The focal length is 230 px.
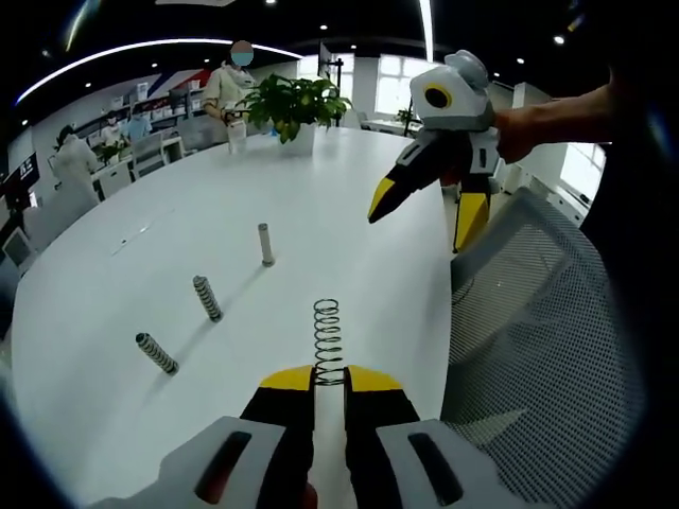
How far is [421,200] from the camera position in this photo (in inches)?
19.30

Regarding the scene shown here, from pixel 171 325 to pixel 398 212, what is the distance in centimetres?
42.6

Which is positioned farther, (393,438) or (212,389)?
(212,389)

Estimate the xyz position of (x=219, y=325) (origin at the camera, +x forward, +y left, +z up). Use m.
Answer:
(0.211, 0.123, -0.065)

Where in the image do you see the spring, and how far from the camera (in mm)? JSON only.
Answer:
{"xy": [329, 339], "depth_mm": 210}

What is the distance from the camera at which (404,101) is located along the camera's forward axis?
404.0 centimetres

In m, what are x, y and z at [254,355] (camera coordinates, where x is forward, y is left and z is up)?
(0.190, 0.075, -0.087)

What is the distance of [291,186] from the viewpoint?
1.668 ft

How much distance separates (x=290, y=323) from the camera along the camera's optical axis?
8.72 inches

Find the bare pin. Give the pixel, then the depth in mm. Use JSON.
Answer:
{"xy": [266, 245], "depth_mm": 270}

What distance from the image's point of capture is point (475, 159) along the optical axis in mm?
150

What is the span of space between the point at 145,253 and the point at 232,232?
0.175 m

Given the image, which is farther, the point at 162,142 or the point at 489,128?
the point at 162,142

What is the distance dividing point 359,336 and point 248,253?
19.4 cm

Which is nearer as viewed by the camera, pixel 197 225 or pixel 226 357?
pixel 226 357

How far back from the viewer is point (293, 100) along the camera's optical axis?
586 mm

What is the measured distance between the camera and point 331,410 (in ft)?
0.512

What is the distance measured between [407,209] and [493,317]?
0.945 feet

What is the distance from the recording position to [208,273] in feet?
0.886
